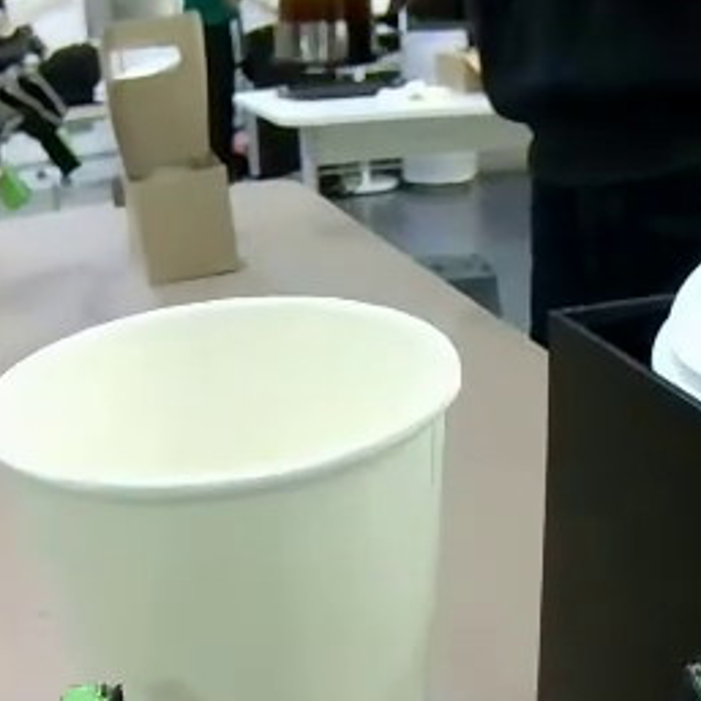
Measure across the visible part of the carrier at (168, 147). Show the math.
True size ≈ 8.0 cm
Endpoints: (121, 156), (207, 141)
Size in pixels = √((207 − 121)² + (156 − 141)²) = 87 px
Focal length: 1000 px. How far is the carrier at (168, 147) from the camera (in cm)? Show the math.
Distance from the camera = focal length × true size ÷ size in pixels = 1000 × 8.0 ÷ 87 = 92.0 cm
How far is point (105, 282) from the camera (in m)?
0.855
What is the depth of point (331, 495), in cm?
15.1
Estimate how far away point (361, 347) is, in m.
0.208
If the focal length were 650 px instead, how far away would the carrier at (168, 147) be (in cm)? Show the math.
Distance from the camera = focal length × true size ÷ size in pixels = 650 × 8.0 ÷ 87 = 59.8 cm
